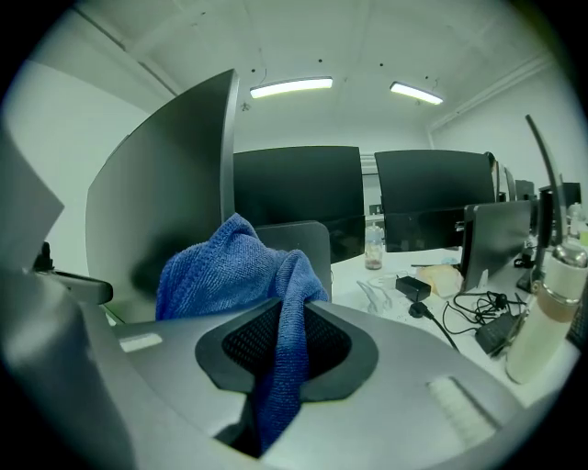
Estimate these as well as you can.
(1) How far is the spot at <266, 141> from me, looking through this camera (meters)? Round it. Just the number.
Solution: 2.82
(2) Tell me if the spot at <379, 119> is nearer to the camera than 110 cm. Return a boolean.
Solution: False
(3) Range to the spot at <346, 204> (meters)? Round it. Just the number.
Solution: 0.42
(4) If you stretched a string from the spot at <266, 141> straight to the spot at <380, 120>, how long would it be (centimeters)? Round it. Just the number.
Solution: 275
